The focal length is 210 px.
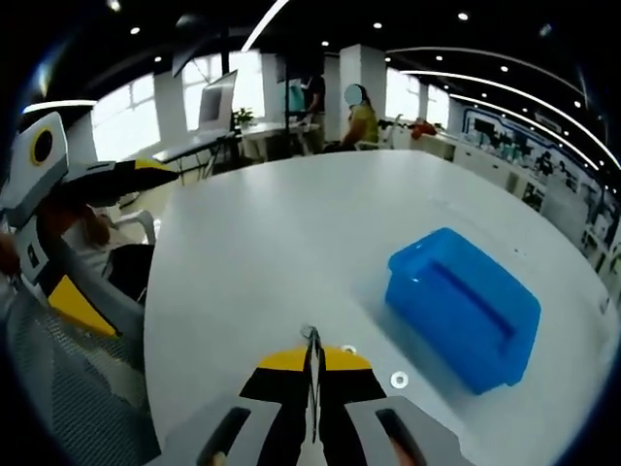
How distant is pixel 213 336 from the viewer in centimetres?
17.2

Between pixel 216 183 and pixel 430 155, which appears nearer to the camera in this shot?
pixel 216 183

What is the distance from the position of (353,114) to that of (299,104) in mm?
542

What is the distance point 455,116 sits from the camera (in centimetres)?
412.6

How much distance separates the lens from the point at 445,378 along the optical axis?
5.07 inches

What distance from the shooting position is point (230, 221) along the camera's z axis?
341 mm

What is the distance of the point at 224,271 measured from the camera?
244mm

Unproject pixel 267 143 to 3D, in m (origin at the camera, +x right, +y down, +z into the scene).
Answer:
(-0.619, -1.423, 2.473)

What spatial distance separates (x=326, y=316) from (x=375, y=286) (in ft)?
0.22

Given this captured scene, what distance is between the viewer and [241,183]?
0.49 metres

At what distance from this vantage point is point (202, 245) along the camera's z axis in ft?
0.95

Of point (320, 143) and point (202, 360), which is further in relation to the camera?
point (320, 143)

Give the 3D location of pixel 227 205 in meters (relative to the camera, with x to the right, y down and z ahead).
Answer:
(-0.178, -0.089, 0.395)

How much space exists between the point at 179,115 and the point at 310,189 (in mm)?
4209

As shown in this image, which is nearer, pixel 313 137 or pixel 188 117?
pixel 313 137

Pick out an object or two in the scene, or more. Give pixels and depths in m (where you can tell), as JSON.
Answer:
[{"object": "tweezers", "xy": [312, 368]}, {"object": "container", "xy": [466, 307], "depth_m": 0.183}]

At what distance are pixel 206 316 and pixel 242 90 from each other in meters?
4.47

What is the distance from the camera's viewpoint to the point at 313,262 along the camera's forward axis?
25.6 centimetres
